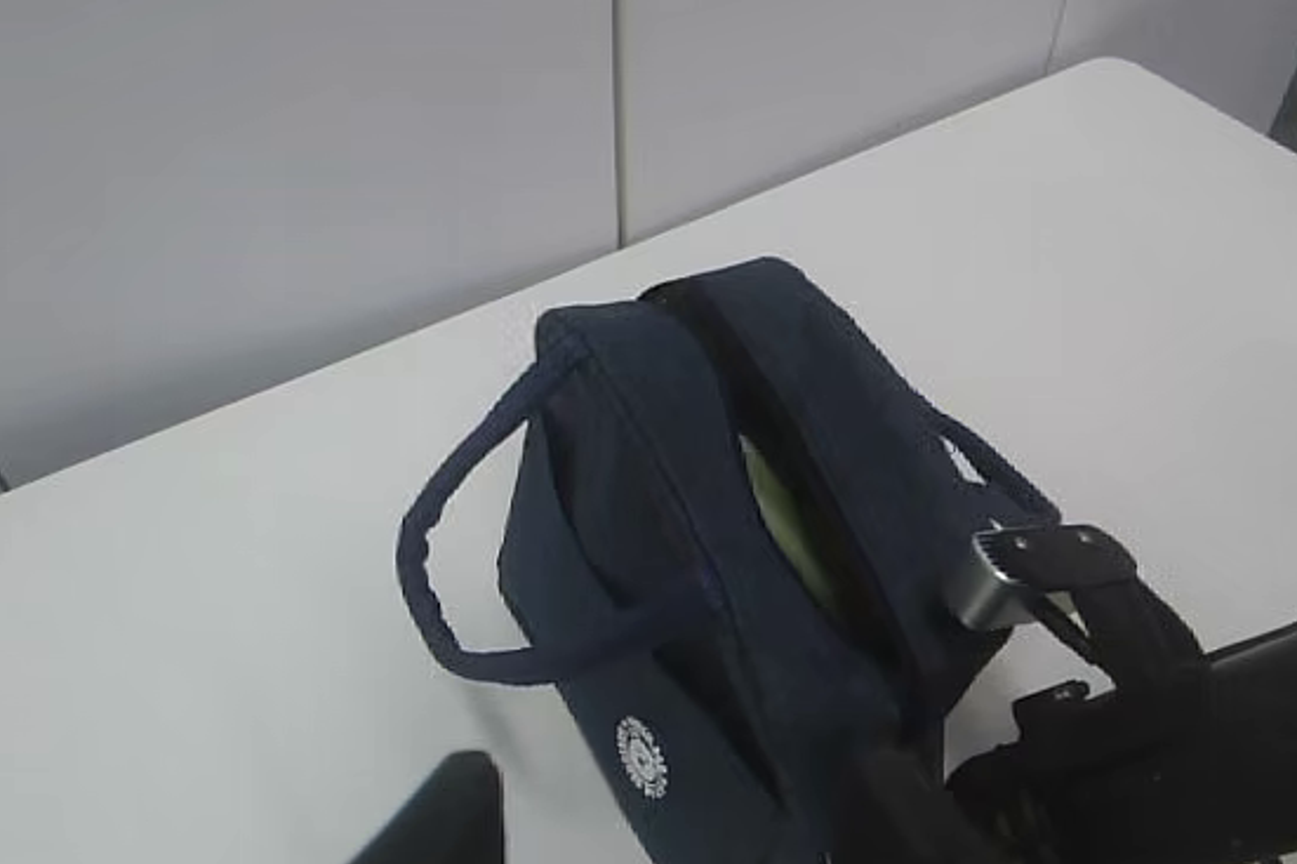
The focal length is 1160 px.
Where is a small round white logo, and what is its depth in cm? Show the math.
Pixel: (643, 763)
Edges: (624, 718), (659, 797)
Apparent size = sqrt((659 - 624)**2 + (797 - 718)**2) = 86 px
True size ~ 3.3 cm
Distance from the camera = focal length * true size / apparent size = 1160 * 3.3 / 86 = 44.5 cm
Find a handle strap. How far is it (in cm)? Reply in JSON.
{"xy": [634, 629], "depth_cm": 39.1}
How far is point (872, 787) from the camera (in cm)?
10.9
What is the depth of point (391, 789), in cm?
51.1
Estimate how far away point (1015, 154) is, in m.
0.844
